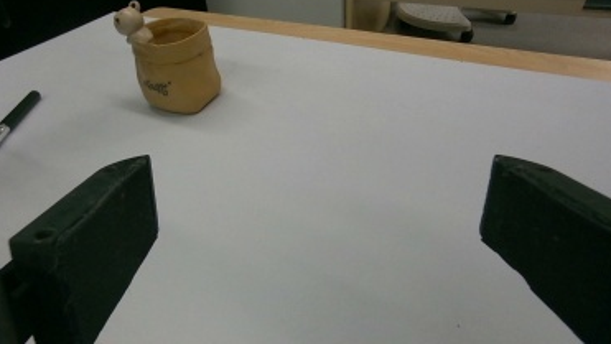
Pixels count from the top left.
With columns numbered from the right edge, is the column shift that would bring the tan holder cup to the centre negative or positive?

negative

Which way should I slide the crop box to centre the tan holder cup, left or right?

left

